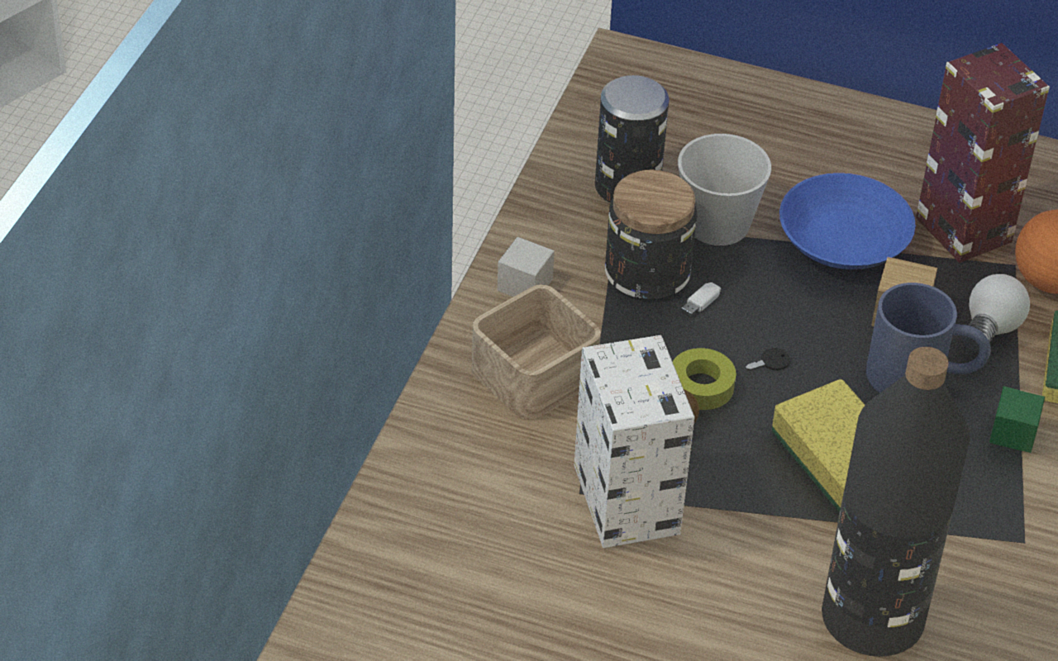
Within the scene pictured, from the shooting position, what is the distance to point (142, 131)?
75.27 inches

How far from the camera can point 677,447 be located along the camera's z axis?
2022 mm

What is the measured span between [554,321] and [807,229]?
0.296 m

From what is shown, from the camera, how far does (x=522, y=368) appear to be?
223.9 centimetres

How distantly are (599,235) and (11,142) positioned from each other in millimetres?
1448

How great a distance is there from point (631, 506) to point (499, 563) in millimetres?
124

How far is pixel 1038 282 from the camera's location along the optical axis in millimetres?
2306

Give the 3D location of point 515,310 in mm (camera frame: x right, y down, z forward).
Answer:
(-13, -19, 2231)

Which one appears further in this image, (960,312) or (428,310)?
(428,310)

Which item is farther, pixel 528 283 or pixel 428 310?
pixel 428 310

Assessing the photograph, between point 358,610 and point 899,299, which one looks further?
point 899,299

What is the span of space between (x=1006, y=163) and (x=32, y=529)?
97.6 cm

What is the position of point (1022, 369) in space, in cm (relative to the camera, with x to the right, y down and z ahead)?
(46.1, 3.7, 226.3)

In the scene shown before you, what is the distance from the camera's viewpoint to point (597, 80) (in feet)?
8.332

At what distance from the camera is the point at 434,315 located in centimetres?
292.9

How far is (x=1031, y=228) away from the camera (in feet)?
7.567

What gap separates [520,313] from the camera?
2239 millimetres
